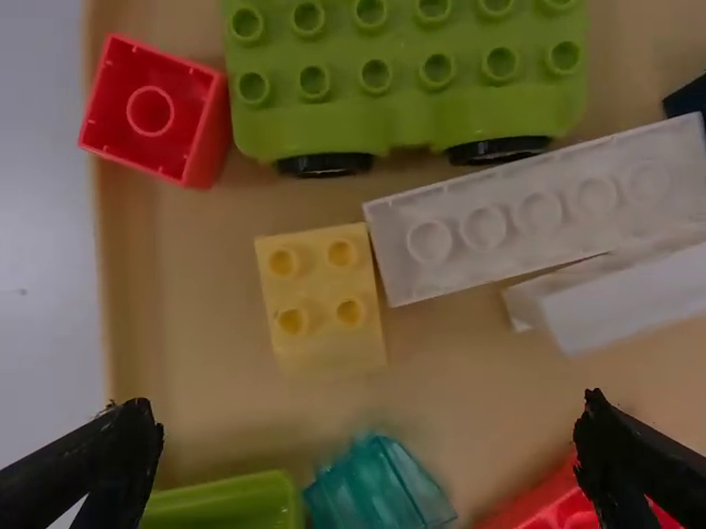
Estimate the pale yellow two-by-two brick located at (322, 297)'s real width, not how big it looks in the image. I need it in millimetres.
Around 32 mm, I'd say.

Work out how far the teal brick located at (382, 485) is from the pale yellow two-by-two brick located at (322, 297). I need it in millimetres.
68 mm or so.

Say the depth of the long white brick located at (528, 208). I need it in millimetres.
Roughly 126 mm.

